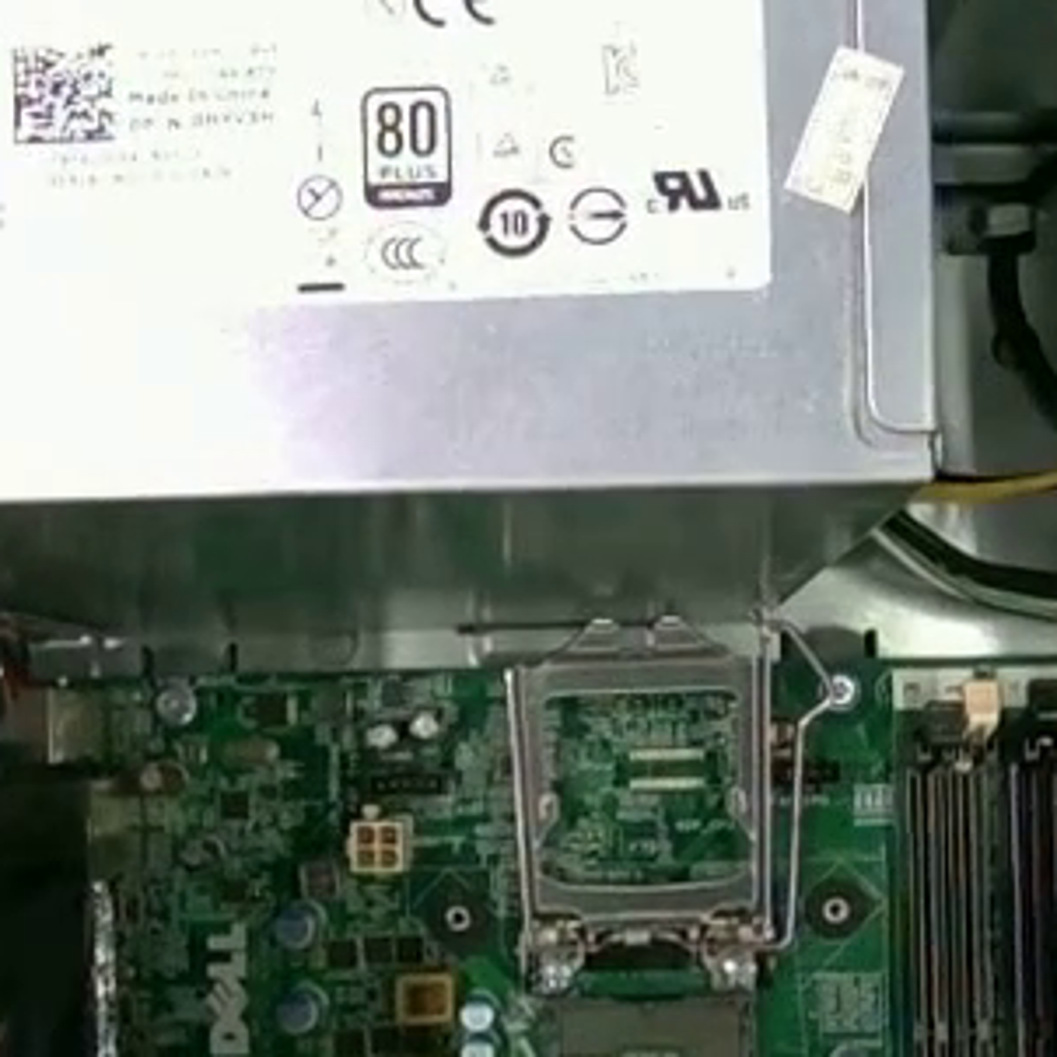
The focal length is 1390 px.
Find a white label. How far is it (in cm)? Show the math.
Pixel: (309, 92)
Endpoints: (8, 92), (764, 92)
Apparent size = 764 - 8 = 756 px
Physical size: about 7.5 cm
Distance from the camera = focal length * physical size / apparent size = 1390 * 7.5 / 756 = 13.8 cm
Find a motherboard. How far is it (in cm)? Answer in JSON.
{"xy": [635, 964], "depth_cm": 27.4}
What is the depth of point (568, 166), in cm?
13.5
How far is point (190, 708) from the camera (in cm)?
27.7
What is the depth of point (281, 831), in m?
0.28
